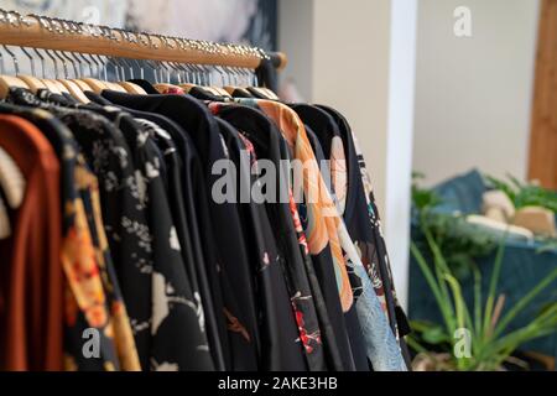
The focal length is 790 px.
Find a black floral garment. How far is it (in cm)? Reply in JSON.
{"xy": [139, 239], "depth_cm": 148.5}
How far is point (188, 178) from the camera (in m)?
1.58
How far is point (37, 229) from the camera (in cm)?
138.0
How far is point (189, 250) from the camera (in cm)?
153.1
